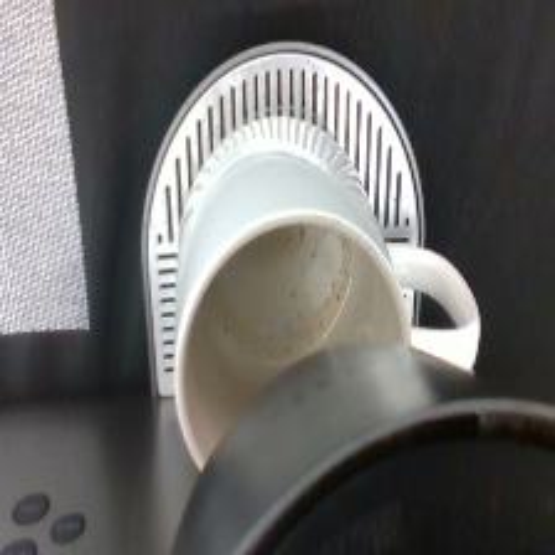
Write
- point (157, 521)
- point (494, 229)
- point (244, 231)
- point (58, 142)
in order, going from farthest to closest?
point (494, 229) → point (58, 142) → point (157, 521) → point (244, 231)

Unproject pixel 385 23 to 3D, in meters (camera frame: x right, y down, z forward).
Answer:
(0.051, -0.088, 0.318)

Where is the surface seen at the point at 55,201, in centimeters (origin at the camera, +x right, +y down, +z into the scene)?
(-12.2, -2.7, 32.6)

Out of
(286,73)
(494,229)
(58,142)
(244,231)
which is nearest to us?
(244,231)

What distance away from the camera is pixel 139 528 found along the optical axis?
0.273 meters

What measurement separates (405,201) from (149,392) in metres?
0.159

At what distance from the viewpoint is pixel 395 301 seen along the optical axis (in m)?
0.240

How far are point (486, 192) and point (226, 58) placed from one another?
155mm

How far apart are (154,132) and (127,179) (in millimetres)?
23

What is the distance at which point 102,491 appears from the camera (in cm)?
29.0

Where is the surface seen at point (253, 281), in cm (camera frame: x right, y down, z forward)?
(-1.7, 0.1, 31.8)

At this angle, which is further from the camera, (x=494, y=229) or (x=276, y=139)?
(x=494, y=229)

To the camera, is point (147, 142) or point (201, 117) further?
point (147, 142)

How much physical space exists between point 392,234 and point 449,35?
75 millimetres

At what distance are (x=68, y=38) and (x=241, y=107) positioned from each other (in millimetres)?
90

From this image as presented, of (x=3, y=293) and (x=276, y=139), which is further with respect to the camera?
(x=3, y=293)

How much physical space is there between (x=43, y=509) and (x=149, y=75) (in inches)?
5.87

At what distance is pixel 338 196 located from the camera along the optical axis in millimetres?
249

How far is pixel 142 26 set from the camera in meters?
0.306

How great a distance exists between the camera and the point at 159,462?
30.4cm

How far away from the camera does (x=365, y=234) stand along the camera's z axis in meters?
0.230

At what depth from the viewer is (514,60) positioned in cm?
32.9

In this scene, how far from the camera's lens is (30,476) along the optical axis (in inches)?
11.76
